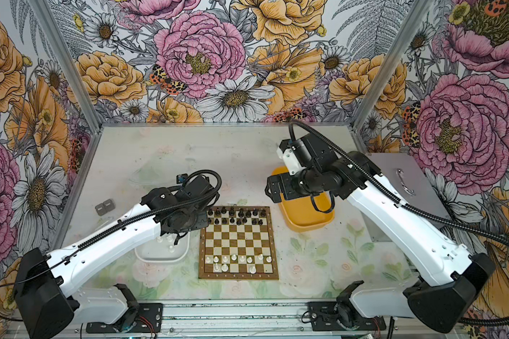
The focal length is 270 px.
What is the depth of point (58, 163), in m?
0.99
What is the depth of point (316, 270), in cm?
83.8
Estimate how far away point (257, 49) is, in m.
1.01
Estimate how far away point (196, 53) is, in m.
1.02
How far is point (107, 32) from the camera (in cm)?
95.8
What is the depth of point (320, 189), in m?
0.58
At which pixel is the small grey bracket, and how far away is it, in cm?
(108, 205), 96.2 cm
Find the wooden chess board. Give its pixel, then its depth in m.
(237, 242), 0.878 m
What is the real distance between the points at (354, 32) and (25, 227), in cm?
124.6
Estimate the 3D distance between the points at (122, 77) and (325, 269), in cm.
100.4
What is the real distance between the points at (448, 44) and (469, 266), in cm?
70.1
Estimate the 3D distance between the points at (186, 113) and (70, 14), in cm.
56.3
